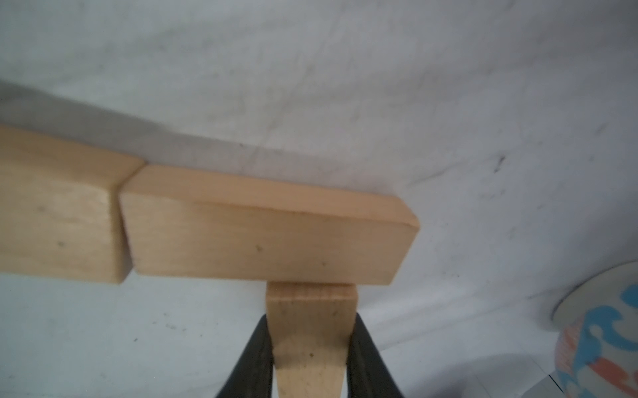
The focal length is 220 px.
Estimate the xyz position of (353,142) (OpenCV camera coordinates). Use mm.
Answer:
(12, -14, 61)

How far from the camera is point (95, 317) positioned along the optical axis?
79 mm

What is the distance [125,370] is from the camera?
0.319 feet

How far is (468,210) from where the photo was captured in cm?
8.0

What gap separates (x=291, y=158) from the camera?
6.1 centimetres

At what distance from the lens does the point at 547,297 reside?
12.1 cm

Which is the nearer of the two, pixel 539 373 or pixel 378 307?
pixel 378 307

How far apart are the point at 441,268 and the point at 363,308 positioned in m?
0.037

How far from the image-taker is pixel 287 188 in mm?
60

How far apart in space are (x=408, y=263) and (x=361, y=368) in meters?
0.040

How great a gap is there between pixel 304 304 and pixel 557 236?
0.368ft

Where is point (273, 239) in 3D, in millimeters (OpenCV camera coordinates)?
(-10, 10, 57)

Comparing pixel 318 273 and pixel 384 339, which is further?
pixel 384 339

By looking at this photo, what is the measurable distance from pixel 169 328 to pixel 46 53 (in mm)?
87

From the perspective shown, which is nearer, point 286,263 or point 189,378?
point 286,263

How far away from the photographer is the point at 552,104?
6.4 cm

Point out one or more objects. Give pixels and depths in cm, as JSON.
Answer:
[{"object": "leg block", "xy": [311, 344], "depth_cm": 7.8}]

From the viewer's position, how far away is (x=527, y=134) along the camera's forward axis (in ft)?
0.223
